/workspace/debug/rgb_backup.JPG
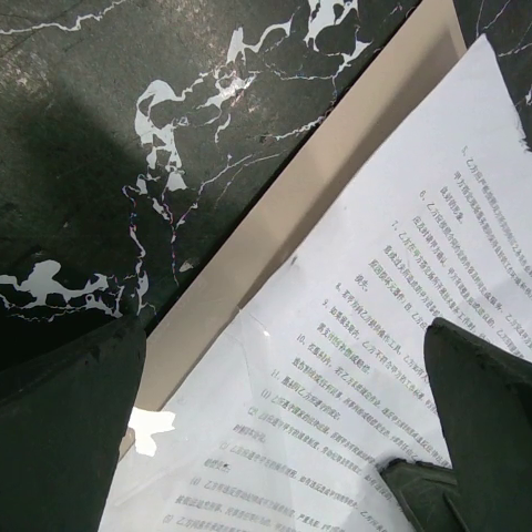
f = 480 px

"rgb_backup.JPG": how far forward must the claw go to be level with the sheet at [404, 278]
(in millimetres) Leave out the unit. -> 60
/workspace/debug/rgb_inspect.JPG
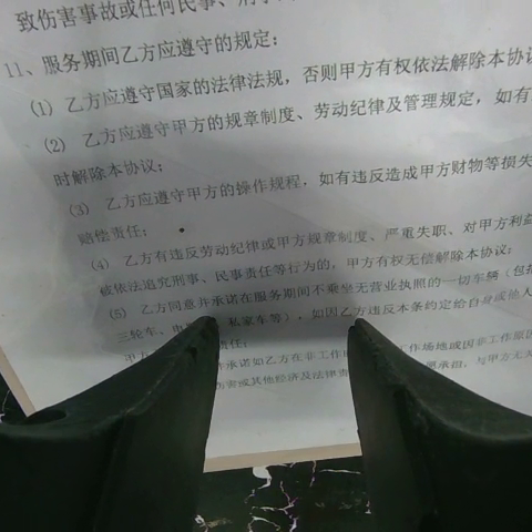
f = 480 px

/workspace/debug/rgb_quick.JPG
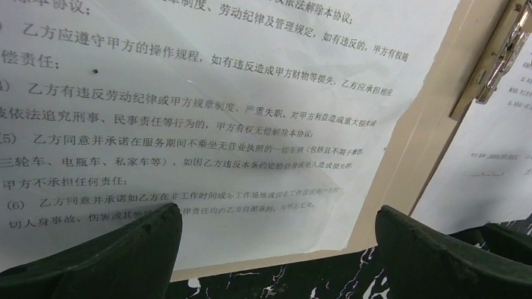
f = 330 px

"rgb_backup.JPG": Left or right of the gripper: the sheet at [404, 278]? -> right
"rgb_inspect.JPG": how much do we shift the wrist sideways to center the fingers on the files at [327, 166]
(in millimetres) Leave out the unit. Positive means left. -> -12
